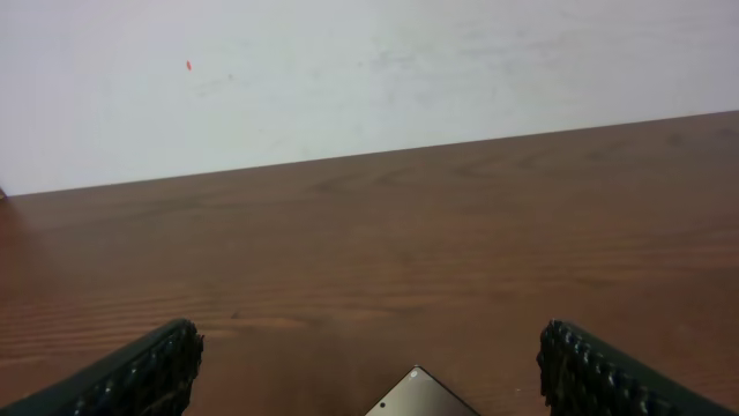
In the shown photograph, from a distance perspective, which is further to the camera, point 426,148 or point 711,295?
point 426,148

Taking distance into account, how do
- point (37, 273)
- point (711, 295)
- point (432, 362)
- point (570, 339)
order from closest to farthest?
point (570, 339) → point (432, 362) → point (711, 295) → point (37, 273)

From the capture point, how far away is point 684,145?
54.5 cm

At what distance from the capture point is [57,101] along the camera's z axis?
533 mm

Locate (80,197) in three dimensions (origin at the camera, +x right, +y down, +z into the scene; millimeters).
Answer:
(-454, -18, 576)

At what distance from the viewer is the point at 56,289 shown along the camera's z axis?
1.267 ft

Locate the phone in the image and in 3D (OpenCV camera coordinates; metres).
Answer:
[418, 396], at (0.030, 0.122, 0.243)

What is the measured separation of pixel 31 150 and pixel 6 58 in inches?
5.24

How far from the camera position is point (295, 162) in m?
0.614

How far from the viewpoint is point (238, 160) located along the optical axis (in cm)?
60.2

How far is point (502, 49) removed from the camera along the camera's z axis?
557 mm

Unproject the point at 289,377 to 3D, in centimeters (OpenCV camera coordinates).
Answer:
(-6.2, 12.4, 27.5)

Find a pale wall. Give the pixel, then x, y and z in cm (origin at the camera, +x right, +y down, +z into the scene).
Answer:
[370,69], at (-0.4, -20.4, 55.2)

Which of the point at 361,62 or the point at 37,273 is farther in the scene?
the point at 361,62

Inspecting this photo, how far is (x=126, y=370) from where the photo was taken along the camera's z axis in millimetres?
72

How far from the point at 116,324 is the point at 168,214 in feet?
0.649

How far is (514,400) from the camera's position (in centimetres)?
24.5

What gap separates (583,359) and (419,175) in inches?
18.08

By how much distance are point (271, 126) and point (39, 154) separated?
35.8cm
